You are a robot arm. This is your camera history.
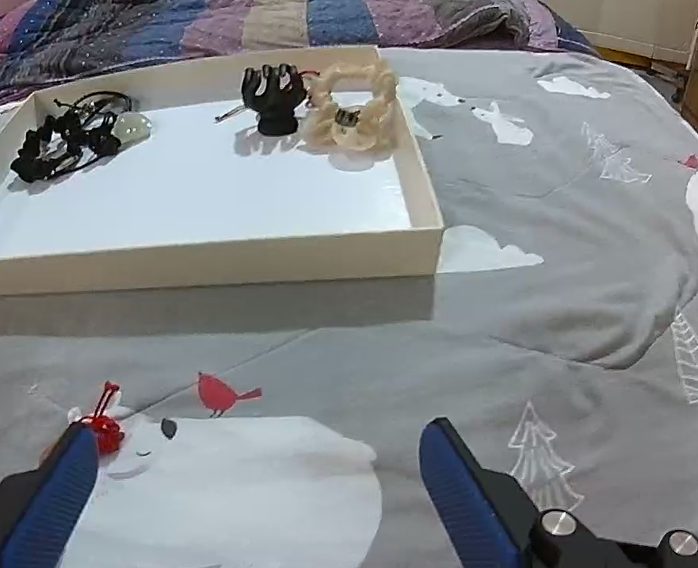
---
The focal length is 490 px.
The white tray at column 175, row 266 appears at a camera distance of 9.3 inches.
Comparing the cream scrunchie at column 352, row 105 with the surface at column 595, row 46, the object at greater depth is the surface at column 595, row 46.
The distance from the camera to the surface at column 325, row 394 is 8.4 inches.
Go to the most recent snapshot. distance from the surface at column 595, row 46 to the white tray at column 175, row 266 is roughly 111.2 inches
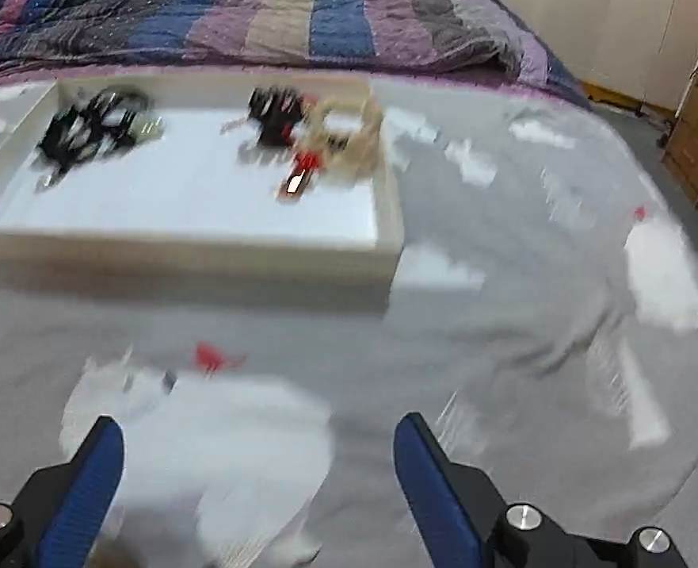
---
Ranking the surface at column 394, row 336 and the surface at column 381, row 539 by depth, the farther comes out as the surface at column 394, row 336.
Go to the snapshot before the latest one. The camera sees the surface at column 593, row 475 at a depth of 7.3 inches.
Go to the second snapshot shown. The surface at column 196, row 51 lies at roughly 42.3 inches from the camera.
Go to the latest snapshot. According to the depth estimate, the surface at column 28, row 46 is 42.8 inches from the camera.
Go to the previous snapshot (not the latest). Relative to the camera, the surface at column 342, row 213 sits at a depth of 11.5 inches.
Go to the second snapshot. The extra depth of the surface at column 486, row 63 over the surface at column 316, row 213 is 30.6 inches.
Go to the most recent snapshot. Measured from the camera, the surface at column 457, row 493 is 3.4 inches away.
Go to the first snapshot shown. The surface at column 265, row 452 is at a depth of 7.6 inches.
